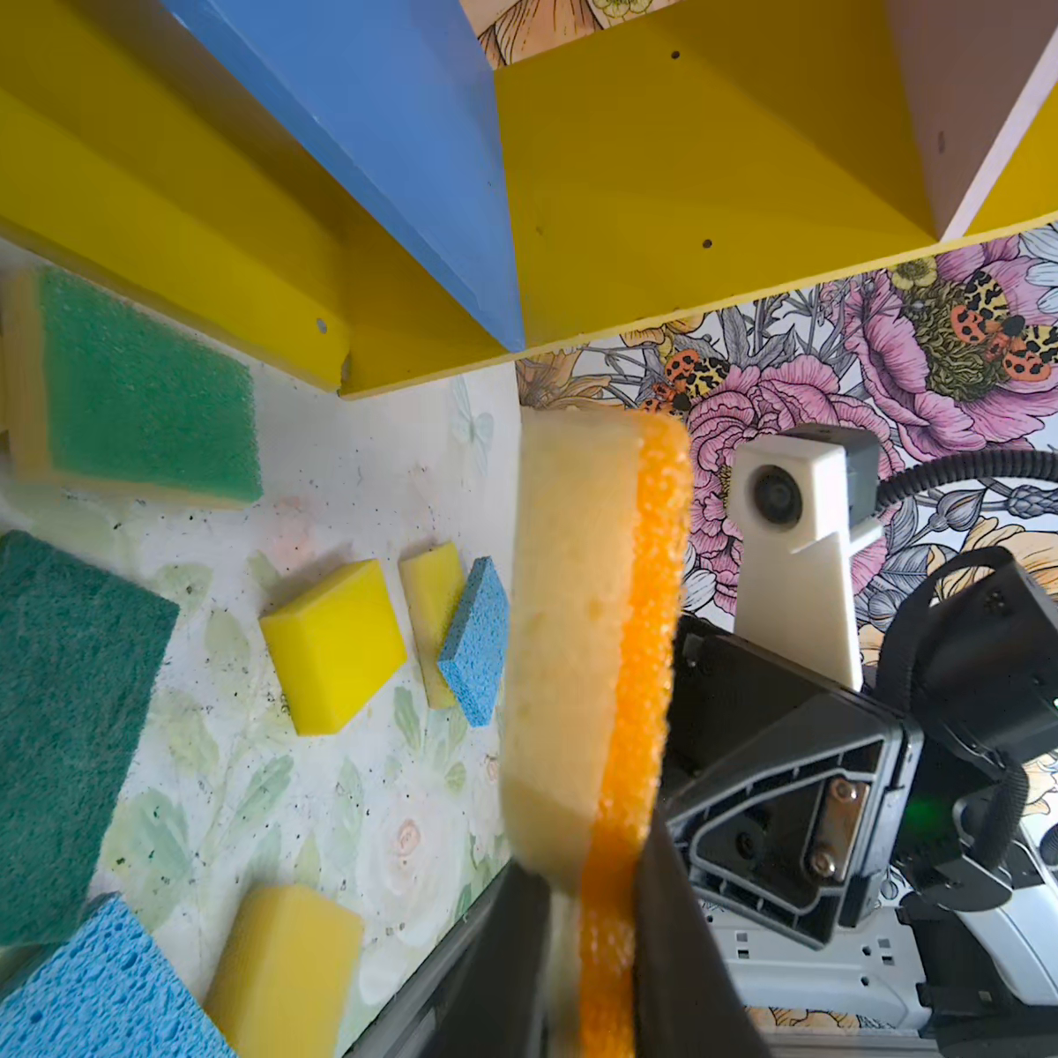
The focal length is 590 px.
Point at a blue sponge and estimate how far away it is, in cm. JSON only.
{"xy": [473, 651], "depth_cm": 49.7}
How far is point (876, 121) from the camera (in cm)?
35.1
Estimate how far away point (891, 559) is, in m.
0.776
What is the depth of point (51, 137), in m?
0.245
